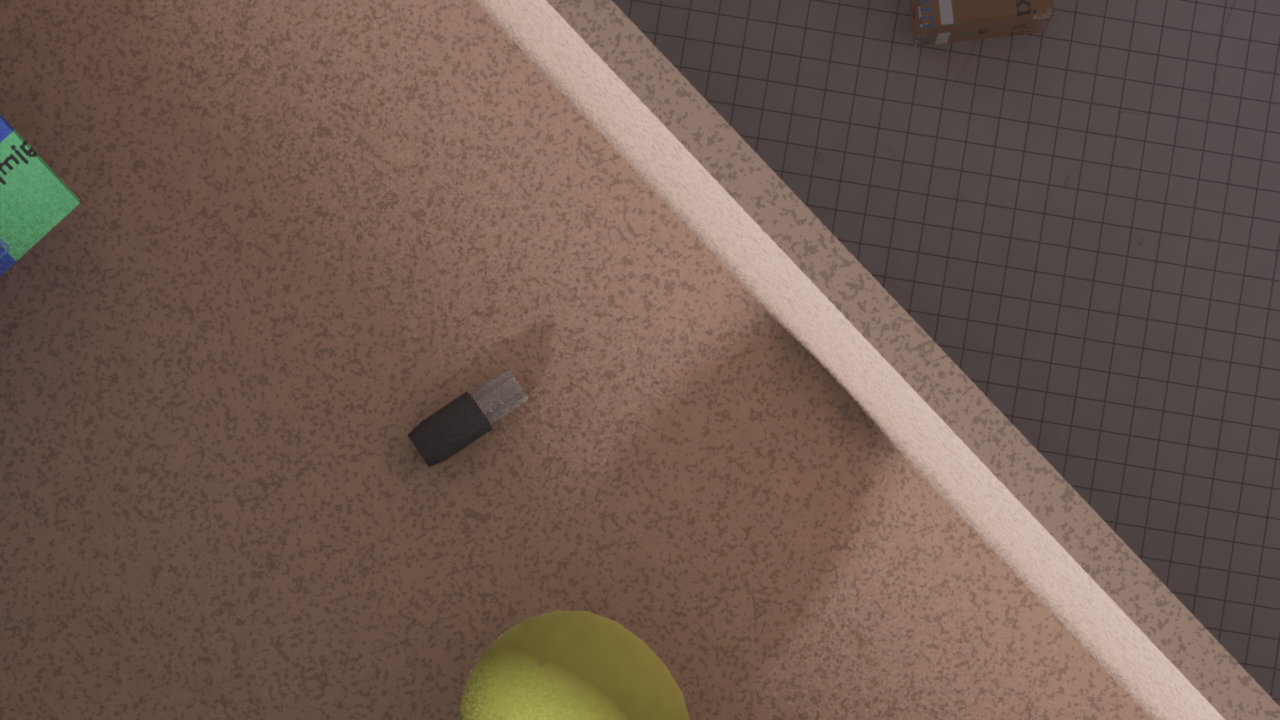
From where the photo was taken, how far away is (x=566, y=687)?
56.53 inches

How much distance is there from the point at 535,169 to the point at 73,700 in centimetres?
22.5

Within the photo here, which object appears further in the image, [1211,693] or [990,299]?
[990,299]

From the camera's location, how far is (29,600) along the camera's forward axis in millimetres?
1511

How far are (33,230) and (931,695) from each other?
31.9cm

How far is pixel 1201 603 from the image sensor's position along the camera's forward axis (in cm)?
151.1

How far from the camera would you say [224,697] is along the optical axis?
1507mm

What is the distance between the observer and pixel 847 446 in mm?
1514

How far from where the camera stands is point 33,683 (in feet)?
4.947

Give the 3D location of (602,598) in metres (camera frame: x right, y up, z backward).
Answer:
(-0.012, -0.076, -1.509)

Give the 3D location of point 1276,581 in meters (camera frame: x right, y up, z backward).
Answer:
(0.203, -0.071, -1.512)

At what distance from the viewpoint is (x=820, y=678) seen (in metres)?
1.507

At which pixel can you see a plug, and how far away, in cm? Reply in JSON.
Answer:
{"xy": [466, 418], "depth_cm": 150.3}

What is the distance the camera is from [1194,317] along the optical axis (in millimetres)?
1520

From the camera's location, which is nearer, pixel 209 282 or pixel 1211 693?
pixel 1211 693

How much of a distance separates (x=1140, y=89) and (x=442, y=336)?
0.784ft

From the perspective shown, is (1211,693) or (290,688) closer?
(1211,693)

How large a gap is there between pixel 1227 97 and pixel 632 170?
0.194 m
